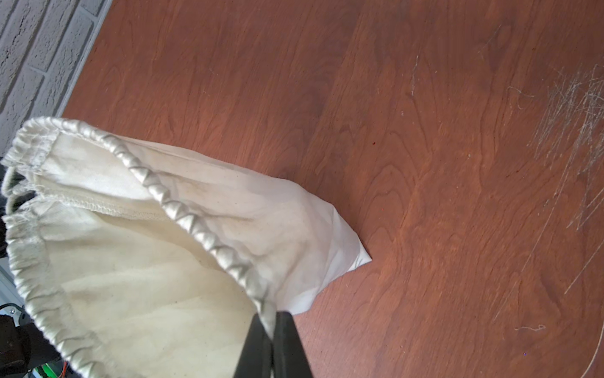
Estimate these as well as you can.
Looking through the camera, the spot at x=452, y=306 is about 35.1 centimeters away.
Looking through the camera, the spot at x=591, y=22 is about 35.1 centimeters away.
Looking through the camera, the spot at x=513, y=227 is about 34.6 centimeters away.
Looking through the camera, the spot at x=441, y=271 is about 35.7 centimeters away.
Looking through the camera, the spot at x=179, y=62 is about 47.5 centimeters away.
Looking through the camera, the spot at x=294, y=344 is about 8.2 centimeters away.
